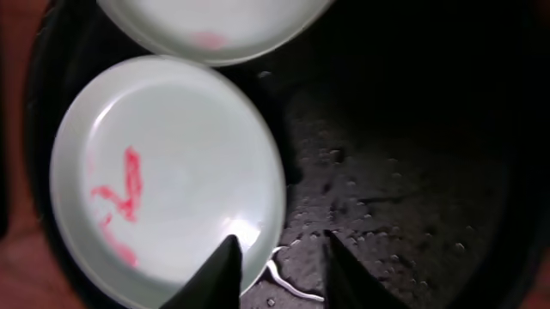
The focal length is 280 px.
Going by depth from the camera, is the point at (77,238) the nearer one relative to the point at (348,230)? (Y/N)
N.
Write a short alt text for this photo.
A gripper reaches over a wet black surface holding pale dishes with red marks.
Estimate the camera's range to the point at (163,172).
Approx. 21.0 centimeters.
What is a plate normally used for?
It is used for serving and eating food.
Estimate how far from the lens the point at (39,16) is.
Approx. 23.3 centimeters.
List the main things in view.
Two pale plates, red smears, water droplets, a dark wet surface, gripper fingers
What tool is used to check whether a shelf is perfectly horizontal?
A spirit level
